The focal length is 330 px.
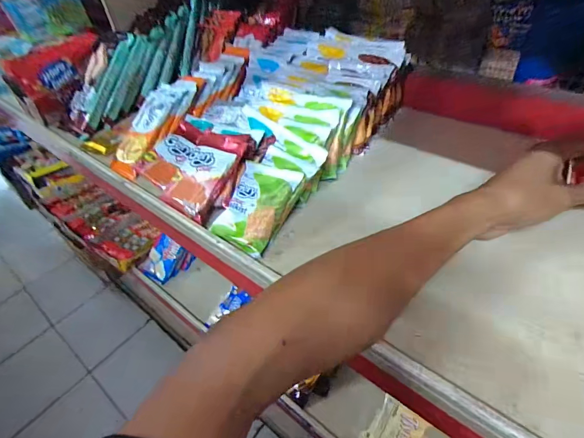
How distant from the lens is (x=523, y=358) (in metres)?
0.254

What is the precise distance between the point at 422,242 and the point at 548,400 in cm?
13.8

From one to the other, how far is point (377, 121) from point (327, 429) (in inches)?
20.19

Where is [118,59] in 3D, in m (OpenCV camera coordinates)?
(-0.285, -0.262, 0.543)

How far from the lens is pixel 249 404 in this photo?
20.6 centimetres

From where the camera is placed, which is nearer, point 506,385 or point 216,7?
point 506,385

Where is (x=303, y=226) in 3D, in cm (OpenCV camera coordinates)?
(1.2, 0.9, 37.0)

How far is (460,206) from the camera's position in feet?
0.923

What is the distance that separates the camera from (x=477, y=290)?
0.288 m

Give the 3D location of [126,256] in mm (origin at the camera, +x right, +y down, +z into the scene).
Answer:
(-438, 100, 876)

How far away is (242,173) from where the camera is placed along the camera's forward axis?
0.385m

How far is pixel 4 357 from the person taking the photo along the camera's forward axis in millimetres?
1328

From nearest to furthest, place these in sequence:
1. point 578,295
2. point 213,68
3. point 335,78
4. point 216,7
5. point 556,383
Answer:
point 556,383
point 578,295
point 335,78
point 213,68
point 216,7

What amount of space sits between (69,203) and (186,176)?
2.838ft

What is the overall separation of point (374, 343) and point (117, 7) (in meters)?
0.668

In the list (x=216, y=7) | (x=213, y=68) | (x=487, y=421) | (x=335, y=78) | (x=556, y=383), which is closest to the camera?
(x=487, y=421)

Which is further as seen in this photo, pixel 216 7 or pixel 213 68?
pixel 216 7

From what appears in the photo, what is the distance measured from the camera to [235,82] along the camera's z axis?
0.530m

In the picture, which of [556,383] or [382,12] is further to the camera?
[382,12]

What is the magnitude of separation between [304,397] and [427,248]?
439 mm

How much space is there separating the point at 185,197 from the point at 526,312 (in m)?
0.346

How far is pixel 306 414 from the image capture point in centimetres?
58.0

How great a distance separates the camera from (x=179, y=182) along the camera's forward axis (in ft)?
1.275
